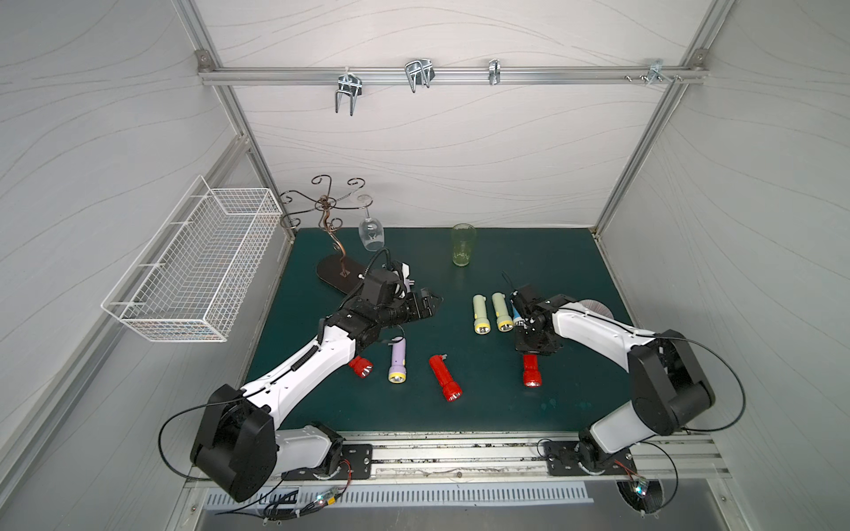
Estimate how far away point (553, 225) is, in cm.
122.4
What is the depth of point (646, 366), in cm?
45.5
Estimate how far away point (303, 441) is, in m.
0.561
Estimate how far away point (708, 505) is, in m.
0.716
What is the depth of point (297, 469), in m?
0.738
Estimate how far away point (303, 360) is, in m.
0.489
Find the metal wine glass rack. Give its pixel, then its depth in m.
(325, 204), 0.859 m
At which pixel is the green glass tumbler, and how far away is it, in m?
(463, 235), 1.070 m
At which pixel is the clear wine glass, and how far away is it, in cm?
(372, 230), 91.5 cm
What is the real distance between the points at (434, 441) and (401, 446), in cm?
8.1
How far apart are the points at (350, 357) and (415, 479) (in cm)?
38.1
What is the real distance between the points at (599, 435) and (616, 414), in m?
0.092
